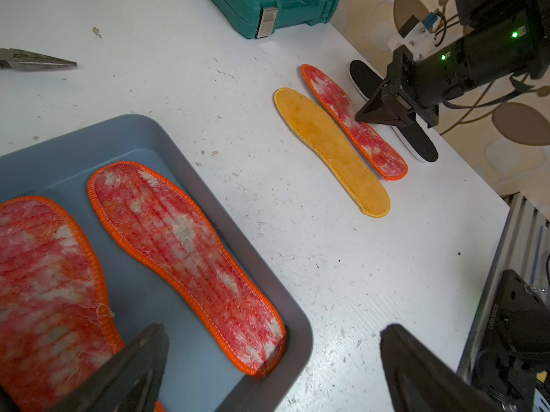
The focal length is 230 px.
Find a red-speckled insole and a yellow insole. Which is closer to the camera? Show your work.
Red-speckled insole: at (151, 218), depth ≈ 21.8 cm
Yellow insole: at (316, 129), depth ≈ 34.6 cm
Depths: 21.8 < 34.6
Closer: red-speckled insole
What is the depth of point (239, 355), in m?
0.197
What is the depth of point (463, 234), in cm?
36.7
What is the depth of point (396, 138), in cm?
41.3
